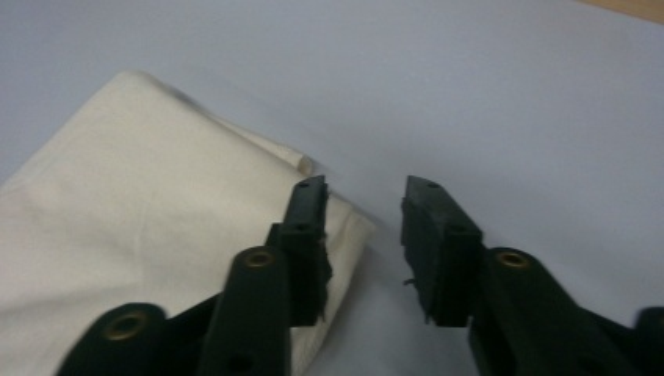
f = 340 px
Prompt: How much distance separates the camera from pixel (71, 179) in centimeters? Just the number.
Response: 16.4

Prompt: What depth does the camera see pixel (578, 248) at in centimeters? Just the number.
Response: 13.4

Prompt: In this photo, does pixel (624, 101) lie less than 34 centimeters from the point the shot was taken from?
Response: Yes.

Prompt: Less than 30 centimeters from the camera: is that where pixel (415, 86) is?
Response: Yes.

Prompt: What's the camera depth reading for pixel (50, 65) in centimeters? Just the number.
Response: 20.3

Prompt: Camera-to-pixel (262, 182) range in centimeters? Just the number.
Response: 15.6

